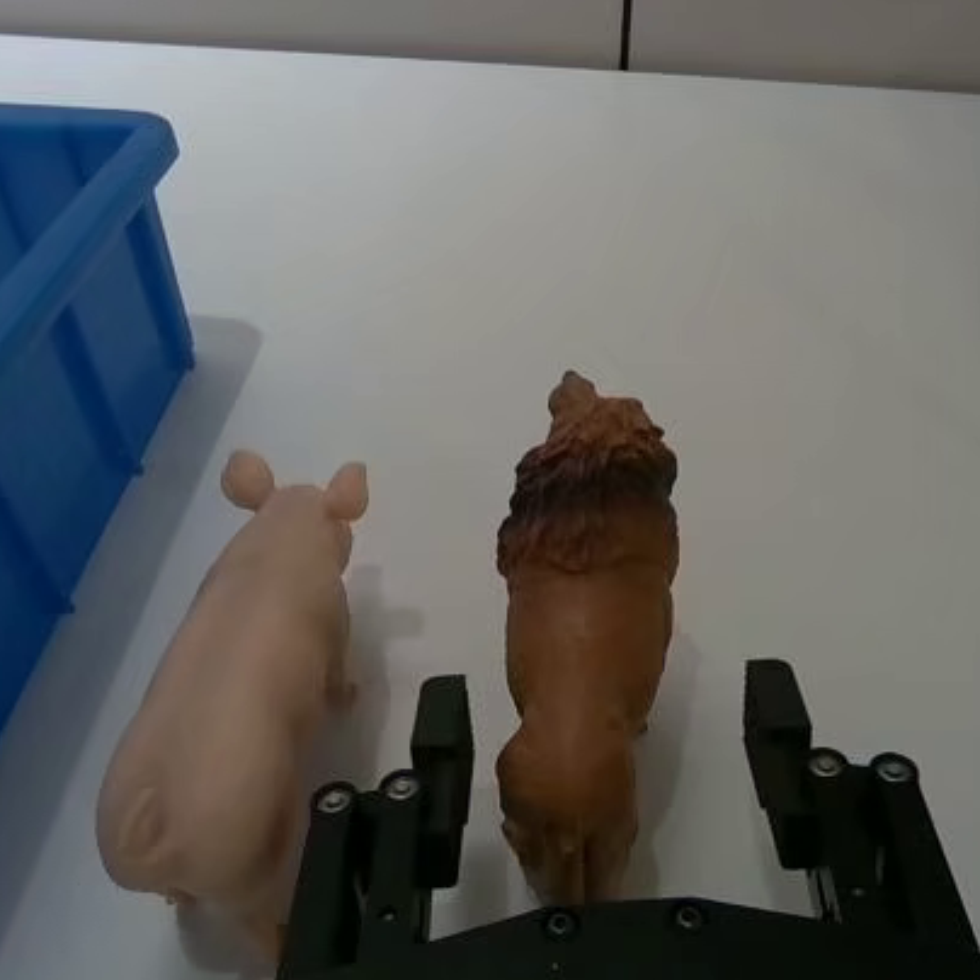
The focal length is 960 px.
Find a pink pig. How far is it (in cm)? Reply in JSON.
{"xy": [204, 804], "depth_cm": 14.0}
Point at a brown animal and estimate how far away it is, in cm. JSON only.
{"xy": [588, 537], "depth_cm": 16.8}
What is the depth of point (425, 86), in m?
0.457
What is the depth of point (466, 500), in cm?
25.7
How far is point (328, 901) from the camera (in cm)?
12.5
